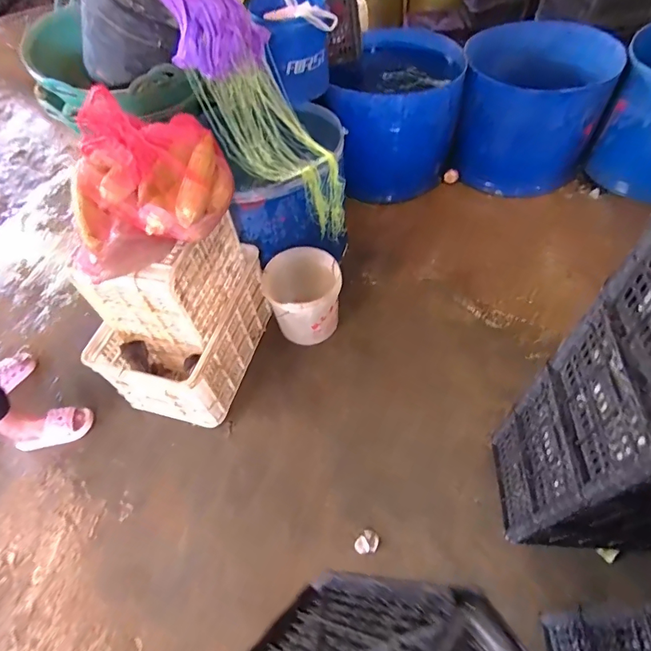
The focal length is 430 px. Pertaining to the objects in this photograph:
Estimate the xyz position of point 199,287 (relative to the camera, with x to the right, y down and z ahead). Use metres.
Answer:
(-0.337, -0.100, 1.148)

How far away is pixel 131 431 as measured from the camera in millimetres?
1346

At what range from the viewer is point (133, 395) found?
4.335 ft

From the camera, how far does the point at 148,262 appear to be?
101.4 cm

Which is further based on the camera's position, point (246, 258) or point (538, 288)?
point (538, 288)

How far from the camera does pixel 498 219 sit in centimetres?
181.6

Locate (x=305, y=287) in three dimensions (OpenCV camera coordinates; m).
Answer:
(-0.069, -0.131, 1.491)

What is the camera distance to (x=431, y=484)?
3.857 ft

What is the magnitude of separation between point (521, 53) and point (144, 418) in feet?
6.729

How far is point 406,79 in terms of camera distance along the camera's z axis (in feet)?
5.245

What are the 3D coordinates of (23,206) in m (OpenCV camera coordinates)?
(-1.525, -0.598, 2.189)

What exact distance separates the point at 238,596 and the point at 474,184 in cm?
178.6

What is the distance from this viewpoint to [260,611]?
103.6 cm

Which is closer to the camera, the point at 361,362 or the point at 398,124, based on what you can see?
the point at 361,362

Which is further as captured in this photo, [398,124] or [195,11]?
[398,124]

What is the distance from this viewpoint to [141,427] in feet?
4.441

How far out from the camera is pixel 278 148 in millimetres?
1370

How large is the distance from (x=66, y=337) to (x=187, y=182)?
107.8 cm

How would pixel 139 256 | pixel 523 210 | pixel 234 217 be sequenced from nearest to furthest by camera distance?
pixel 139 256, pixel 234 217, pixel 523 210

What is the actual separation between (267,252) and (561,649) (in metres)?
1.283

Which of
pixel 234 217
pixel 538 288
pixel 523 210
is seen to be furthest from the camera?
pixel 523 210

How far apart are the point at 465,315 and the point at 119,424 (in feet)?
3.988

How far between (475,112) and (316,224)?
79.3 cm
